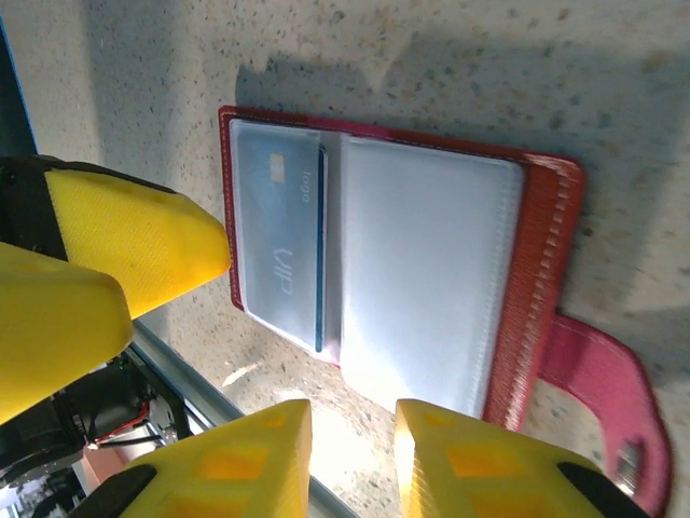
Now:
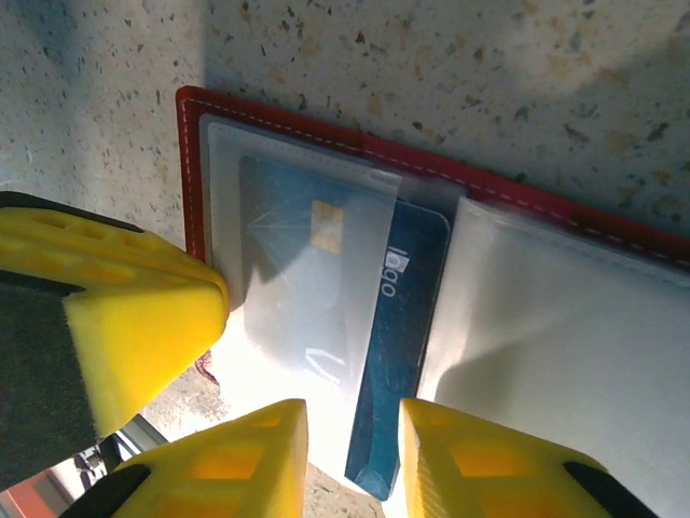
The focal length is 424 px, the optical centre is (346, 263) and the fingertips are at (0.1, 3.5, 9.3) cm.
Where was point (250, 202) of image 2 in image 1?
[243, 161]
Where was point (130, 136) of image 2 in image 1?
[196, 151]
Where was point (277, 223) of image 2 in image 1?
[255, 172]
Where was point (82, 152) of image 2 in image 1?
[169, 170]
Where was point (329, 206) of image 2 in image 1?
[277, 156]
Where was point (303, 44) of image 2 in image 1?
[278, 75]
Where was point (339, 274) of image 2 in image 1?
[285, 196]
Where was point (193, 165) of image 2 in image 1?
[227, 153]
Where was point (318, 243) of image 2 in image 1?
[274, 179]
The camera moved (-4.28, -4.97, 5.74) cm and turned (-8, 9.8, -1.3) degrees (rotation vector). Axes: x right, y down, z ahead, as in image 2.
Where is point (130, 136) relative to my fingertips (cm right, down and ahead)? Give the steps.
Match in image 1: (196, 151)
Lens distortion: small
Corrected for the turn = (196, 151) rotated by (8, -9.8, 1.3) degrees = (101, 67)
Shift in y = 67 − 136 = -69 px
Pixels from centre = 67 − 263 = -196 px
Depth = (focal length × move down − pixels from centre × move ahead) / shift = (424 × (-4.97) − (-196) × 5.74) / (-69) = (-2107.28 − (-1125.04)) / (-69) = -982.24 / (-69) = 14.2 cm
Right of the camera = (x − centre x) × depth / focal length = (130 − 346) × 14.2 / 424 = -7.2 cm
Down from the camera = (y − centre y) × depth / focal length = (136 − 263) × 14.2 / 424 = -4.3 cm
Offset = (right, down, depth) − fingertips = (-7.2, -4.3, 14.2) − (0.1, 3.5, 9.3) = (-7.3, -7.8, 4.9) cm
Would closing now pinch that exact spot? no
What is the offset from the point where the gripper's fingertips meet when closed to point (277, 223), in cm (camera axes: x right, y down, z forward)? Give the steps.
Match in image 1: (255, 172)
Lens distortion: small
Corrected for the turn = (255, 172) rotated by (8, -9.8, 1.3) degrees = (173, 97)
Shift in y = 97 − 223 = -126 px
Pixels from centre = 97 − 263 = -166 px
Depth = (focal length × move down − pixels from centre × move ahead) / shift = (424 × (-4.97) − (-166) × 5.74) / (-126) = (-2107.28 − (-952.84)) / (-126) = -1154.44 / (-126) = 9.2 cm
Right of the camera = (x − centre x) × depth / focal length = (277 − 346) × 9.2 / 424 = -1.5 cm
Down from the camera = (y − centre y) × depth / focal length = (223 − 263) × 9.2 / 424 = -0.9 cm
Offset = (right, down, depth) − fingertips = (-1.5, -0.9, 9.2) − (0.1, 3.5, 9.3) = (-1.6, -4.4, -0.1) cm
Would closing now pinch that exact spot? no
